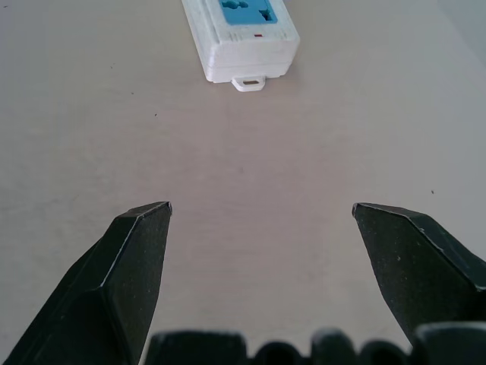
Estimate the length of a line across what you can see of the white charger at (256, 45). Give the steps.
Actual size ~ 7.1 cm
Endpoints: (196, 45), (298, 45)
Size in pixels = 298 - 196 = 102 px
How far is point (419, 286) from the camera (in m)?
0.071
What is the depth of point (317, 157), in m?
0.220
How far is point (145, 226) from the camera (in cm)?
7.9
